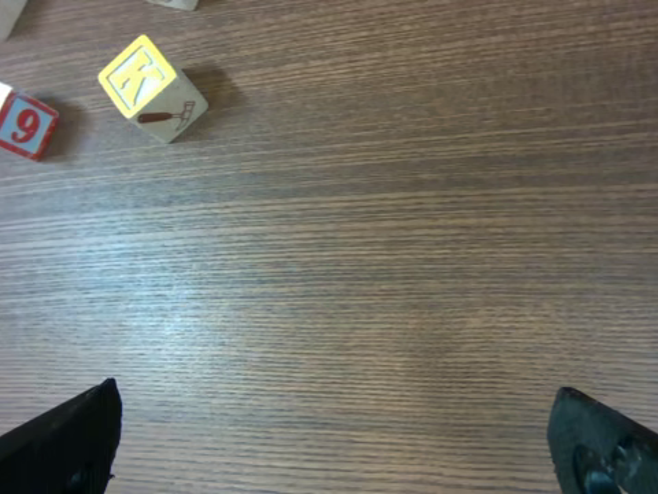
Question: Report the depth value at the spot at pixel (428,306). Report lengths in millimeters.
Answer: roughly 183 mm

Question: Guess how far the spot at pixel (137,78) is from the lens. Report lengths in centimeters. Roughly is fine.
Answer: roughly 19 cm

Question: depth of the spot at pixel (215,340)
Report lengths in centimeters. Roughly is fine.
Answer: roughly 20 cm

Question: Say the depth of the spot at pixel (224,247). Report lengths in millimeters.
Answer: roughly 207 mm

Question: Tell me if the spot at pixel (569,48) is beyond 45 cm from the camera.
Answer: no

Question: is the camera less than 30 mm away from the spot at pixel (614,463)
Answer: no

